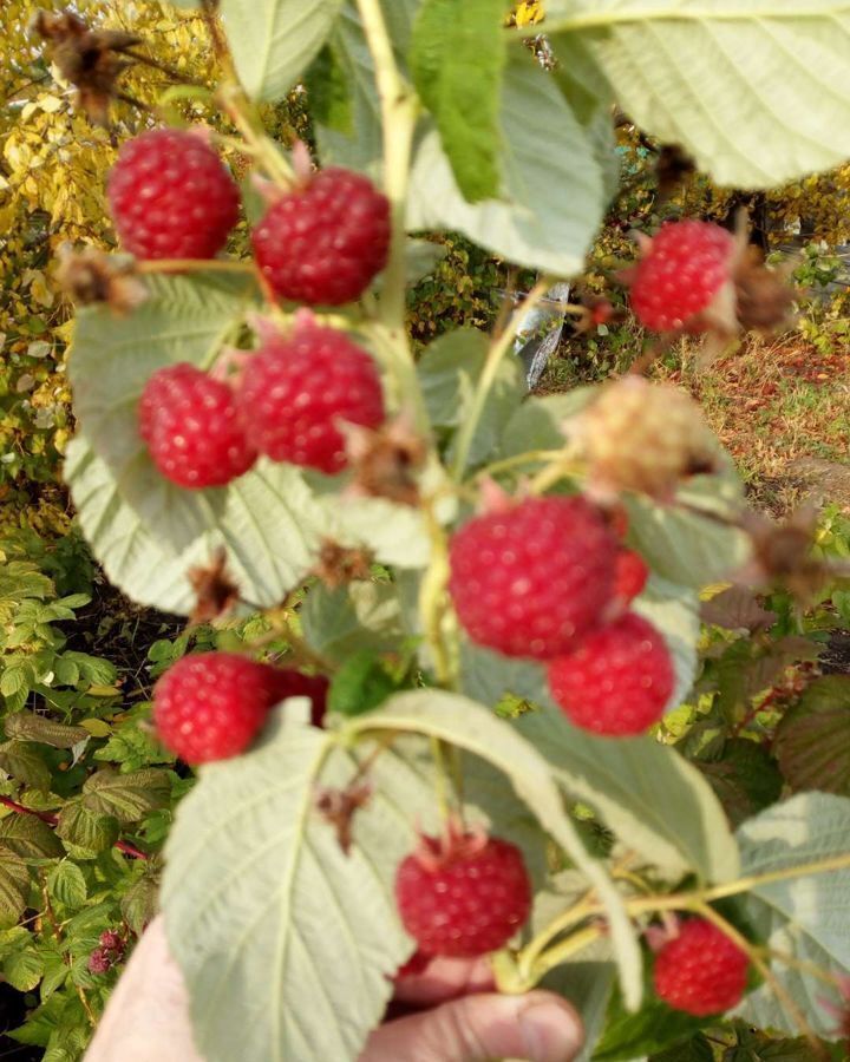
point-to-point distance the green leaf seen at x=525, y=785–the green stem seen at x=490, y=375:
0.063 m.
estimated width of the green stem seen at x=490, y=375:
0.002 m.
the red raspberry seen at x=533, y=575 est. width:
0.021 m.
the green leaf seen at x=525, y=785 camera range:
0.174 m.
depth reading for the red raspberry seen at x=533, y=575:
0.169 m.
